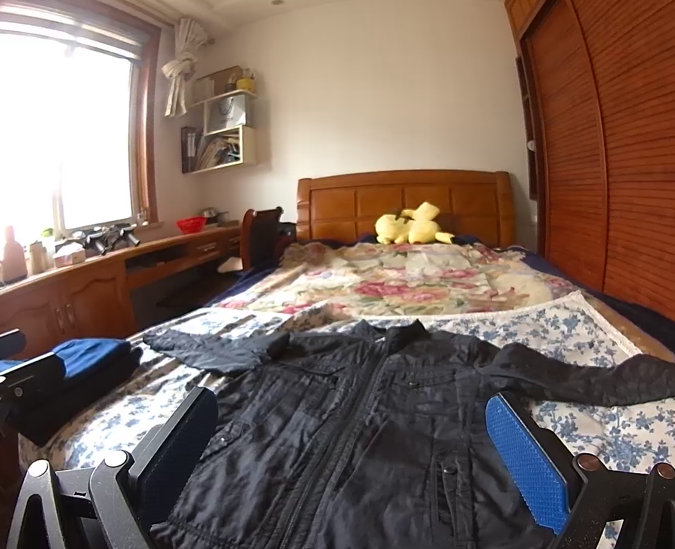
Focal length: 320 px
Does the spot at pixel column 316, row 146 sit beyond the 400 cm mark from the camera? No.
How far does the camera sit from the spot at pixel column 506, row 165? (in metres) 1.907 m.
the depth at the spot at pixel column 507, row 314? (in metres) 0.810 m.
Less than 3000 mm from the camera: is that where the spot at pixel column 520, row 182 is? Yes.
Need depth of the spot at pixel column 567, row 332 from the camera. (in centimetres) 62.5 cm.
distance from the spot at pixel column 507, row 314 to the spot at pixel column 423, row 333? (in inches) 11.1 in.
